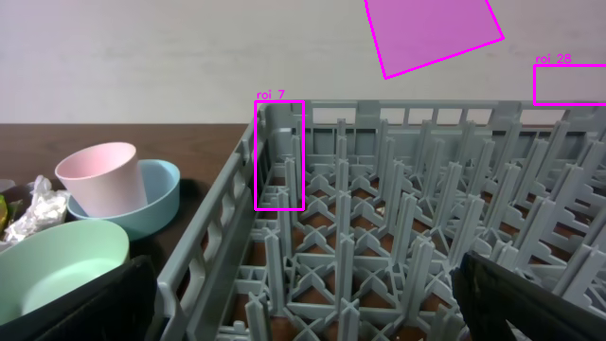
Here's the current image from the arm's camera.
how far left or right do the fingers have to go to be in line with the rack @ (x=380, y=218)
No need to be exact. 89 millimeters right
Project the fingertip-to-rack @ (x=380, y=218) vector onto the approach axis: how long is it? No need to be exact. 222 millimeters
